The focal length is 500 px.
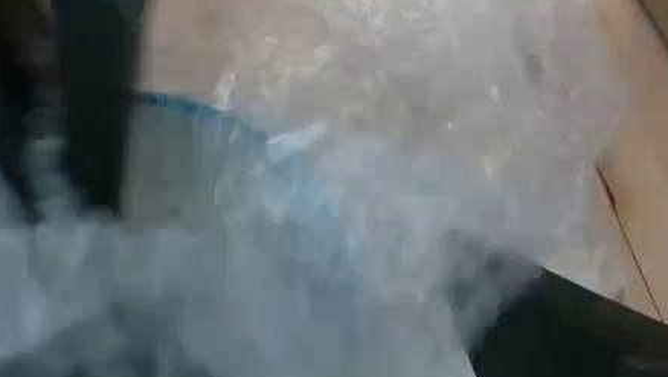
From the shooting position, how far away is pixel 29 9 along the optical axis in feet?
0.27

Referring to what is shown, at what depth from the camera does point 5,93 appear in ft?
0.26

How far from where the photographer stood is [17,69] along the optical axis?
3.17 inches

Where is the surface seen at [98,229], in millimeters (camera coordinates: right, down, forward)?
(-48, 8, 98)

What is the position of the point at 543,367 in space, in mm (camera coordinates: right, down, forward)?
(30, 26, 76)

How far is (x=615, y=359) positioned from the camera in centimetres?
6.2

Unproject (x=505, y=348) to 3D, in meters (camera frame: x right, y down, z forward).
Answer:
(0.028, 0.026, 0.085)

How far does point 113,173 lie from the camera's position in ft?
0.31

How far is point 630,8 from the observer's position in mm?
235

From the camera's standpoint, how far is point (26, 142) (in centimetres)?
8.5

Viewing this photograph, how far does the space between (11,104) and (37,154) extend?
0.035 feet

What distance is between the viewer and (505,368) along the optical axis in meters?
0.09

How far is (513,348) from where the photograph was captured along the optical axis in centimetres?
8.3
